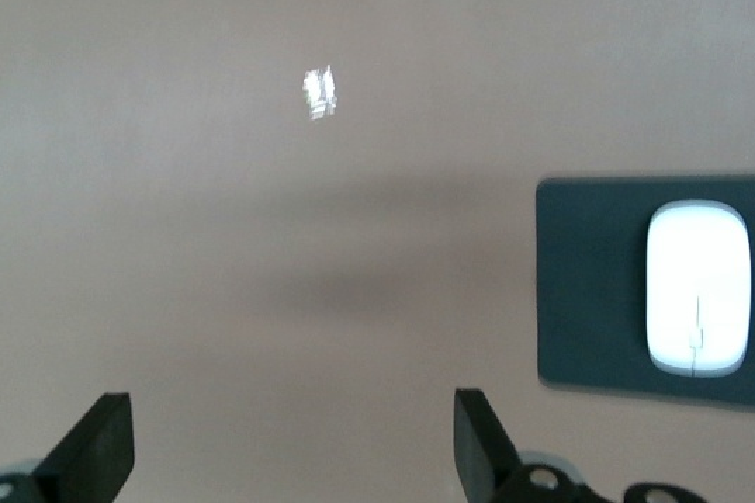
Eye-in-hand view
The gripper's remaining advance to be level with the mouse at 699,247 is 18.9 cm.
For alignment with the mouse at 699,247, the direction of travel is right.
